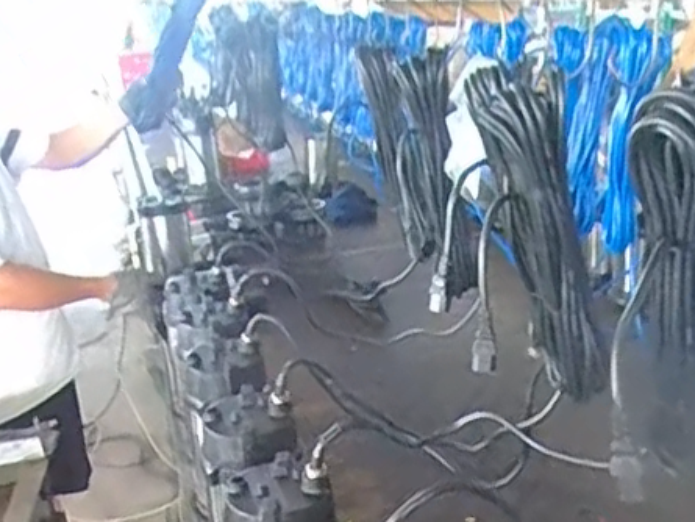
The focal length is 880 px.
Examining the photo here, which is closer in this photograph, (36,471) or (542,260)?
(542,260)

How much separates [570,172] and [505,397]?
0.908 metres

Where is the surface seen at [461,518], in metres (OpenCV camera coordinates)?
(0.167, 0.376, 1.283)

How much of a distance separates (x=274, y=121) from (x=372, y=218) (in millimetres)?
420

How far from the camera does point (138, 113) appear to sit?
212.1 centimetres

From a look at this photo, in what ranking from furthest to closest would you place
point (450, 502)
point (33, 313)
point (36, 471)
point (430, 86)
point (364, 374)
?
point (33, 313)
point (364, 374)
point (36, 471)
point (450, 502)
point (430, 86)

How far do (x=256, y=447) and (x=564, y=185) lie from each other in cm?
47.0

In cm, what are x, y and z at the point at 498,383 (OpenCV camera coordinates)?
(29.2, 23.6, 168.8)

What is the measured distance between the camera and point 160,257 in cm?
222.7

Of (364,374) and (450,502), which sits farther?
(364,374)

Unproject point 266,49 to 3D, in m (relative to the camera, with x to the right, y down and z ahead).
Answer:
(-0.232, -0.606, 2.519)

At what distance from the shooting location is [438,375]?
5.114 ft

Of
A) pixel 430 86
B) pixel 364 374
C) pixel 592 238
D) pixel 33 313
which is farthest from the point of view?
pixel 33 313

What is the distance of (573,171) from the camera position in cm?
88.4

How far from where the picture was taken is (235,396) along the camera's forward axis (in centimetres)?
112.0

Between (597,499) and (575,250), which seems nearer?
(575,250)

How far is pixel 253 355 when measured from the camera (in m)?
1.288

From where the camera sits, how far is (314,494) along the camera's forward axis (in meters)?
0.911

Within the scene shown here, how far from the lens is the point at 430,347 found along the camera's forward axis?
156.1 cm

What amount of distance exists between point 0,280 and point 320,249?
104.5cm

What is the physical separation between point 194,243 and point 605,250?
1.564 metres

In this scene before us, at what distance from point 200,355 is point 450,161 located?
1.492ft

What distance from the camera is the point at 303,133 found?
104.49 inches
